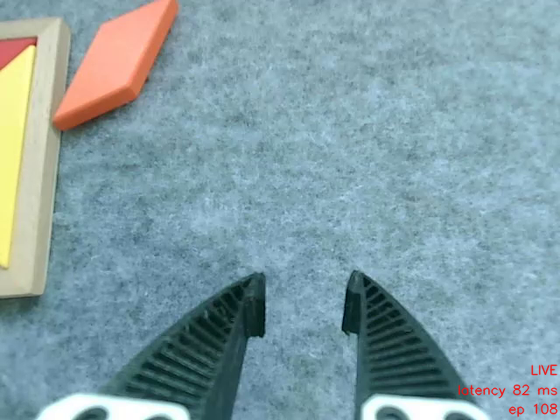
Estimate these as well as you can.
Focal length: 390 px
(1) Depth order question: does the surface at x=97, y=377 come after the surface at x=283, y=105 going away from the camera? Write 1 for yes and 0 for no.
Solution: 0
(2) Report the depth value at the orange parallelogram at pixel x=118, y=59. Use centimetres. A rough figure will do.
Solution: 16 centimeters
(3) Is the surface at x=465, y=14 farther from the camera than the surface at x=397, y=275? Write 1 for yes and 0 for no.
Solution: 1
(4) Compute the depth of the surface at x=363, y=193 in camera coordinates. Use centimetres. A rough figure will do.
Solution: 15 centimeters
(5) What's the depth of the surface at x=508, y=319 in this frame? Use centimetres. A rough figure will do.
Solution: 14 centimeters
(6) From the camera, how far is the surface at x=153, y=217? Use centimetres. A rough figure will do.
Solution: 16 centimeters
